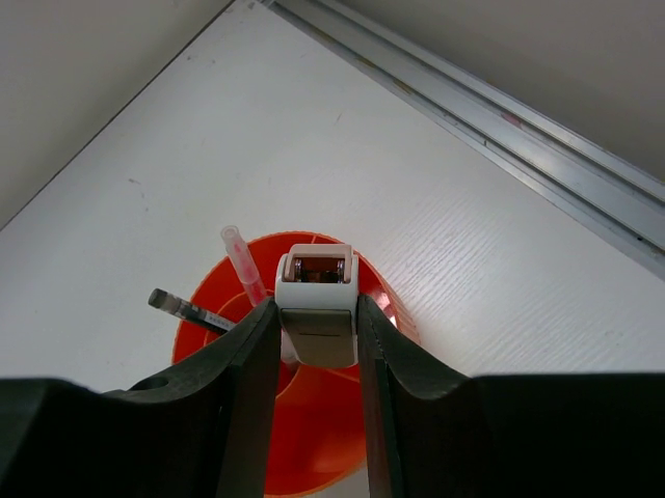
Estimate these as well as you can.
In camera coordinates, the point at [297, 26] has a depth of nineteen inches.
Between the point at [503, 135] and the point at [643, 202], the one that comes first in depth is the point at [643, 202].
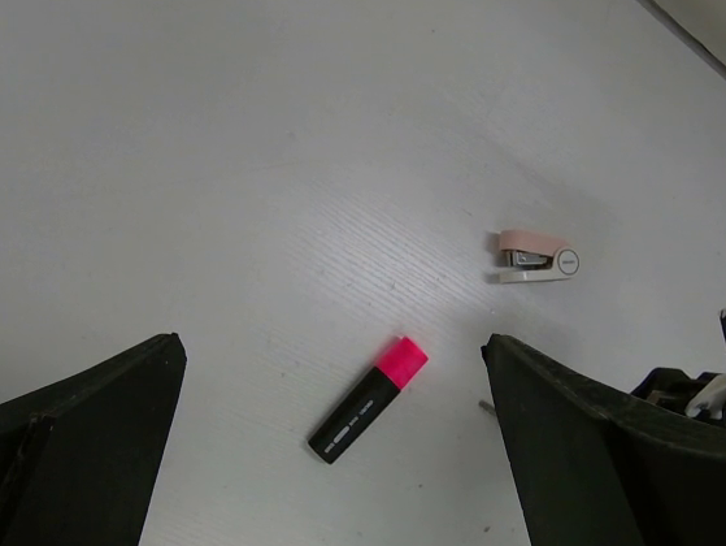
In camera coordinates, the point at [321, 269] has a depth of fourteen inches.
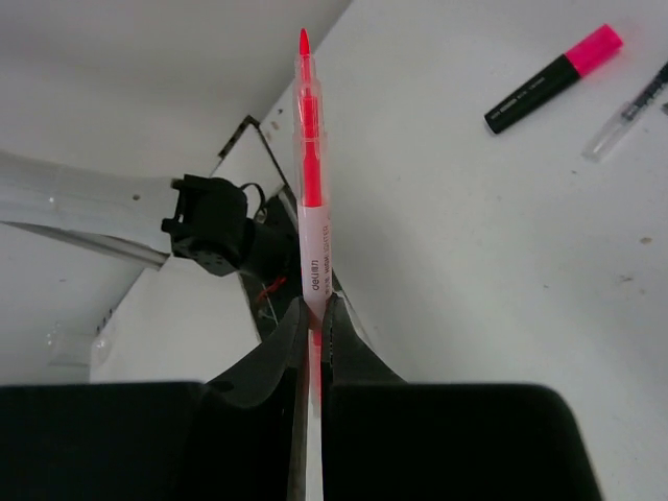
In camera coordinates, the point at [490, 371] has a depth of twelve inches.
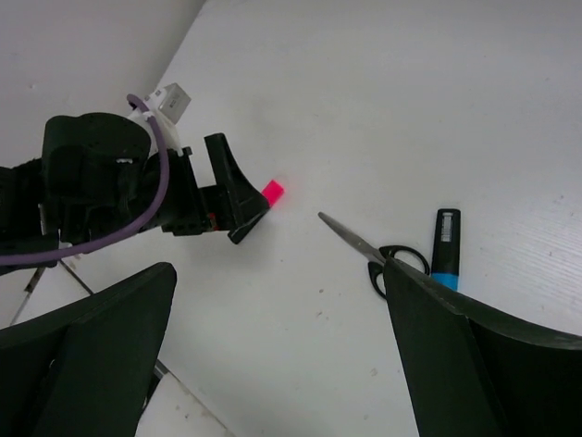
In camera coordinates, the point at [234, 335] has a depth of nineteen inches.
